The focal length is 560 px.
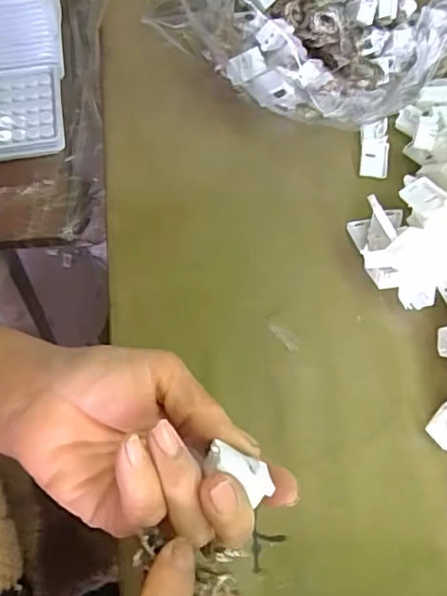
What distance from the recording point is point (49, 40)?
1.481ft

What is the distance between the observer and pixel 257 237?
0.387 metres

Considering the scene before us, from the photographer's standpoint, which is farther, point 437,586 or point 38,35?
point 38,35

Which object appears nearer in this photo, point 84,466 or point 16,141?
point 84,466

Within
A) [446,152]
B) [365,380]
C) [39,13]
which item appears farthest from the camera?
[39,13]

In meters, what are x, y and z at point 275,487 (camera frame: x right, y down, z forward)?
(0.020, 0.076, 0.243)

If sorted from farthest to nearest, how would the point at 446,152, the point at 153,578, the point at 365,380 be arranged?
the point at 446,152 → the point at 365,380 → the point at 153,578

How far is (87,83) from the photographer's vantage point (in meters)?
0.469

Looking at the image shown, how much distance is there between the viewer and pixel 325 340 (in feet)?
1.188

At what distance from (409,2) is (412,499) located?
386 millimetres

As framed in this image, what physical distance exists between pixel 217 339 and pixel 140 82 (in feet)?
0.786

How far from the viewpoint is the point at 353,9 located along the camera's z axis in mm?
421

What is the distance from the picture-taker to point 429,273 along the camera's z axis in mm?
361

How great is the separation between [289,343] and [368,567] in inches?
4.81

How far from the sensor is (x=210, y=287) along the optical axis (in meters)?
0.370

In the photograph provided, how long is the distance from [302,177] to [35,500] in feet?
0.984

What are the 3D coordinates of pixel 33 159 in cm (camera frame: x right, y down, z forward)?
(-15.8, -11.5, 44.5)

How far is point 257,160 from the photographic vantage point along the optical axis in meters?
0.421

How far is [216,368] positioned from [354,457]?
0.090 m

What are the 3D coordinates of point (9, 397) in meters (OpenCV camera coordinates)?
(-0.104, 0.047, 0.271)

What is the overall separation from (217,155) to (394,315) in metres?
0.172

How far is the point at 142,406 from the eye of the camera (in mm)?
266
